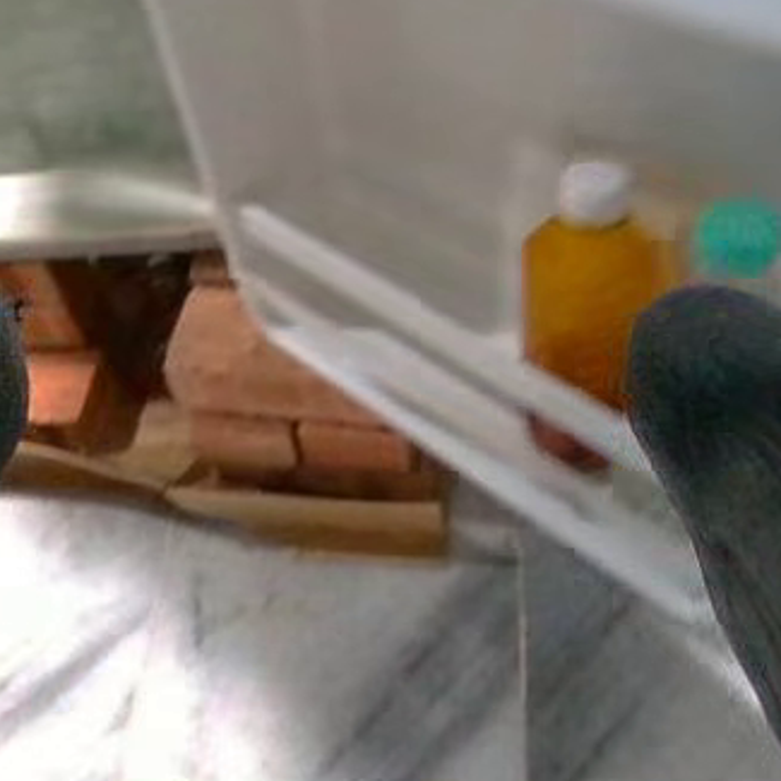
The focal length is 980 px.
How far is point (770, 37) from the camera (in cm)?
29.2
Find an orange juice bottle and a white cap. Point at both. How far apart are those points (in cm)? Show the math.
Orange juice bottle: pixel (594, 267), depth: about 45.1 cm
White cap: pixel (594, 188), depth: about 43.2 cm
Gap in the image plane: about 3.6 cm
Depth gap = 45.1 - 43.2 = 1.9 cm
Distance = sqrt(gap in the image plane^2 + depth gap^2) = sqrt(3.6^2 + 1.9^2) = 4.1 cm
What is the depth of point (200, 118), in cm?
55.6
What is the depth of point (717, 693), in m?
0.763
